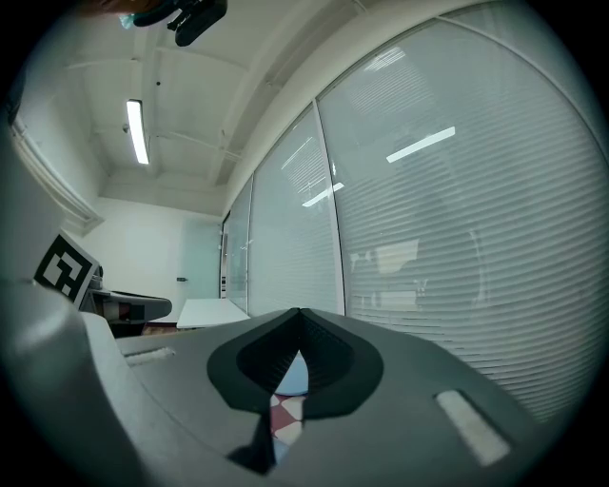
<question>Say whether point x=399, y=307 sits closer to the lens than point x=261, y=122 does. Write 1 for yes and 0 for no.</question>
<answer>1</answer>
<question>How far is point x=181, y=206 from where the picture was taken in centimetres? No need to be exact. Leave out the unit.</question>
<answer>251</answer>
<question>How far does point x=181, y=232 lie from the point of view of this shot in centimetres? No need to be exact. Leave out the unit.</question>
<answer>243</answer>
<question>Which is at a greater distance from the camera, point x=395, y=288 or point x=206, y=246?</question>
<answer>point x=206, y=246</answer>
